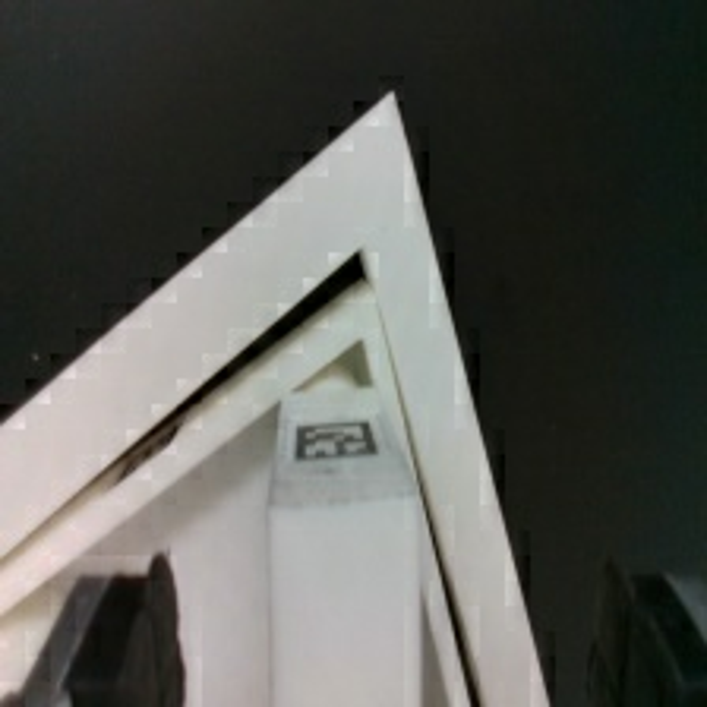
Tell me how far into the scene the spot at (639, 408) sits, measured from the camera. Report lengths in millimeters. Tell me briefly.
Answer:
Measured from the camera, the spot at (639, 408) is 203 mm away.
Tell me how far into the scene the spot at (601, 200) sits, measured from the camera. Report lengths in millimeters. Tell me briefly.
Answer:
Measured from the camera, the spot at (601, 200) is 195 mm away.
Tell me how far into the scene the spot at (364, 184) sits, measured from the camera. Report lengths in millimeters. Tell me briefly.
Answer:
Measured from the camera, the spot at (364, 184) is 158 mm away.
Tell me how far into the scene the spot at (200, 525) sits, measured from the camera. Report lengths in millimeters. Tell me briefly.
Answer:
Measured from the camera, the spot at (200, 525) is 189 mm away.
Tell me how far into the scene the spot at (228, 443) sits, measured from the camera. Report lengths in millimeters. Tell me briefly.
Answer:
Measured from the camera, the spot at (228, 443) is 187 mm away.
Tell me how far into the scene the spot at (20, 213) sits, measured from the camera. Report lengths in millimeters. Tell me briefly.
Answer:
Measured from the camera, the spot at (20, 213) is 174 mm away.
